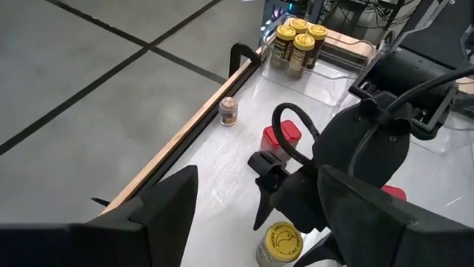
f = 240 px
The side of the image the yellow-lidded jar located at (304,43) must move toward to reach the small jar located at (227,104) is the left.
The vertical direction in the picture that takes the small jar located at (227,104) to the yellow-lidded jar located at (304,43) is up.
Along the image's vertical axis, the yellow lid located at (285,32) is displaced from the small jar located at (227,104) in this direction: up.
